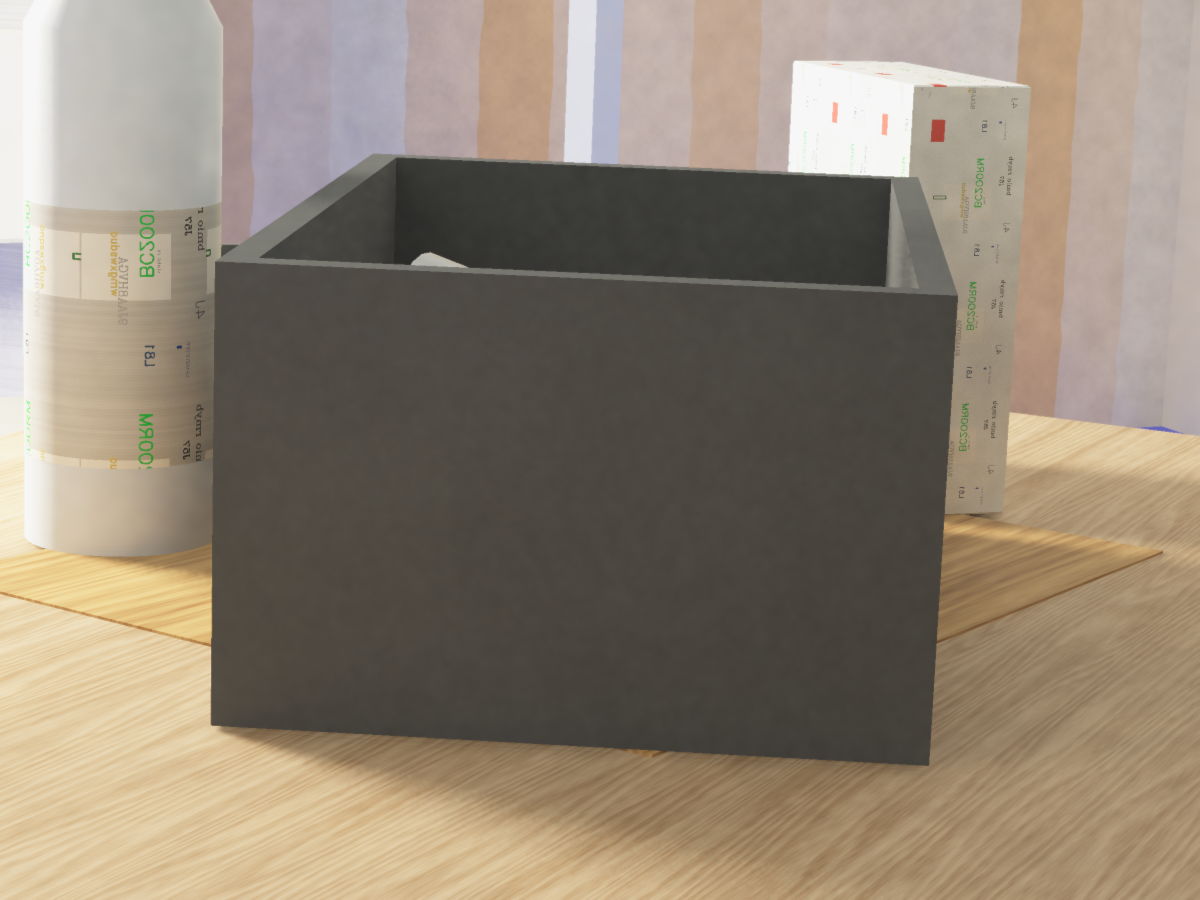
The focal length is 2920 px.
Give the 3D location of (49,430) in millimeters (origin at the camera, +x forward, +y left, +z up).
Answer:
(1299, 245, 9)

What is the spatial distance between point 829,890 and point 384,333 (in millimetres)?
257

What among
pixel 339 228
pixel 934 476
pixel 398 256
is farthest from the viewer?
pixel 398 256

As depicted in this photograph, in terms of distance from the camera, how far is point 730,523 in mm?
1032

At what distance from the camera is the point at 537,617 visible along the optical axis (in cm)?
104.4

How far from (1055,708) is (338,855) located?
0.324 metres

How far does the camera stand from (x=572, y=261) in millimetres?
1388

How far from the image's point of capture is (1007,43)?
5.339 meters

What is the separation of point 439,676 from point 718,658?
101 mm

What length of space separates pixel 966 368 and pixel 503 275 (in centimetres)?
46.4

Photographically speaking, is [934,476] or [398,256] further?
[398,256]

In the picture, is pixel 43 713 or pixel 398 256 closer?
pixel 43 713

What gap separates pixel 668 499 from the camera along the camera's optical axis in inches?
40.61

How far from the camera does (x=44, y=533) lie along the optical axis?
1.311m

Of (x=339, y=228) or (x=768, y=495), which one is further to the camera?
(x=339, y=228)

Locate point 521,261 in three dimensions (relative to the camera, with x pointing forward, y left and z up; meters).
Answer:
(1.390, 0.037, 0.090)

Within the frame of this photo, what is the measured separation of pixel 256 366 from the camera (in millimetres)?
1032

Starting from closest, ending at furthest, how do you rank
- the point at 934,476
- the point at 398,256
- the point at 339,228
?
the point at 934,476 → the point at 339,228 → the point at 398,256

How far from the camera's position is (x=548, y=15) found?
4956 millimetres

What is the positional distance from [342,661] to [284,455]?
7.8 cm

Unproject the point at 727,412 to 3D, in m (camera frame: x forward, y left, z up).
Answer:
(1.024, -0.045, 0.013)

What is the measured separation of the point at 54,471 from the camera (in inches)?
51.21

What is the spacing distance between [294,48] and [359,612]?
3826 millimetres
